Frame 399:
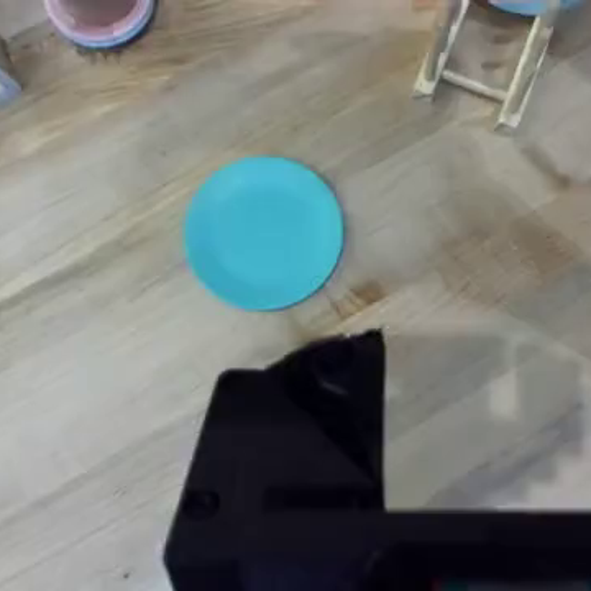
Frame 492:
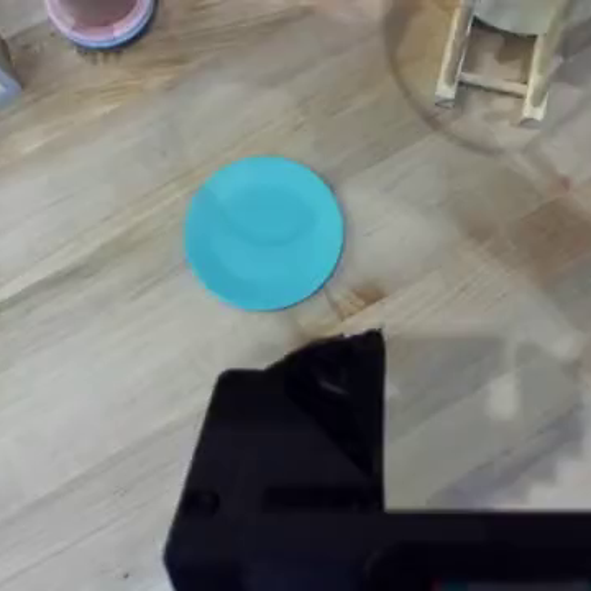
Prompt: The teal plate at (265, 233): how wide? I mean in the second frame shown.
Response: 115 millimetres

